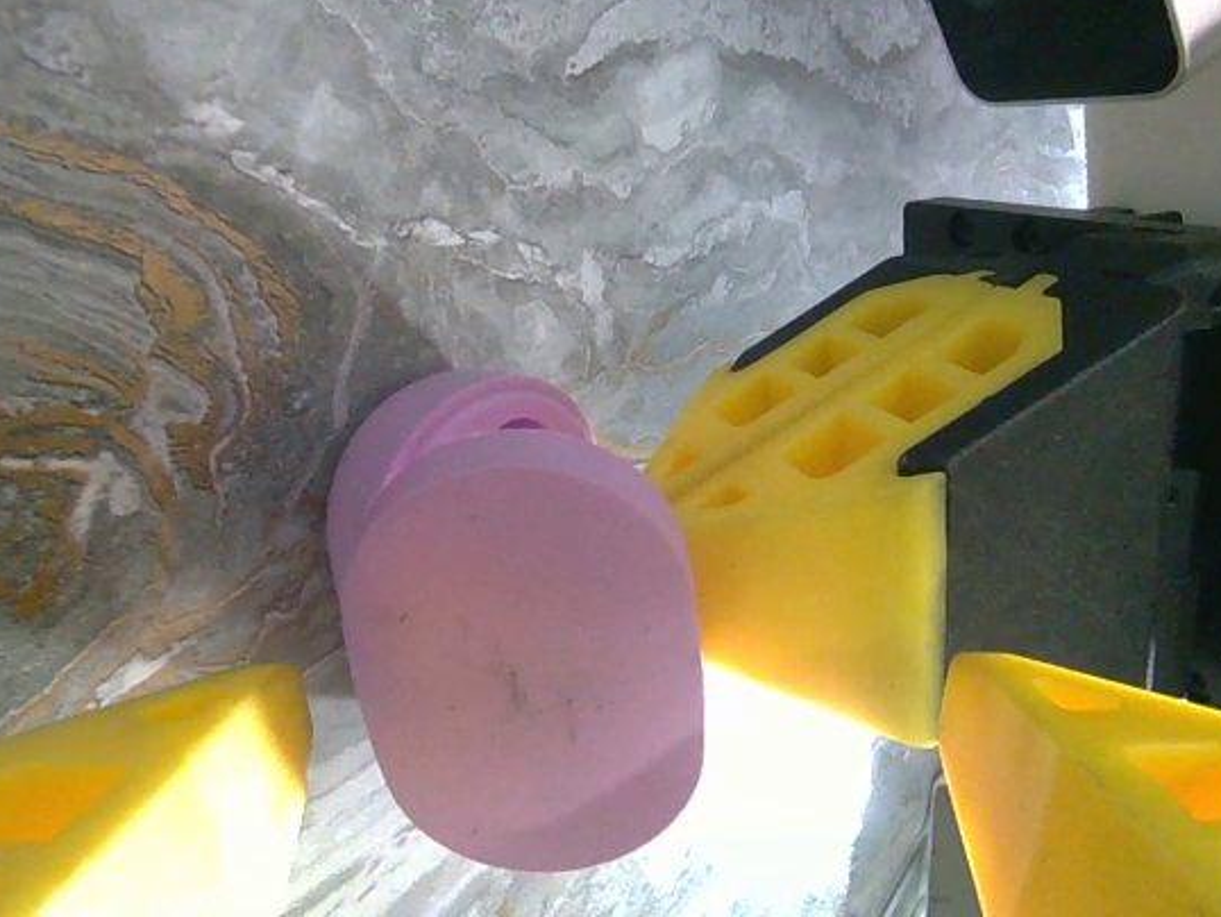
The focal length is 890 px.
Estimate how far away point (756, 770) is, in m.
0.222
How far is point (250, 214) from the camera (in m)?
0.104
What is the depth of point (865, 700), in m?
0.103
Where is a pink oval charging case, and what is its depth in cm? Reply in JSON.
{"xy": [518, 648], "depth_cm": 9.6}
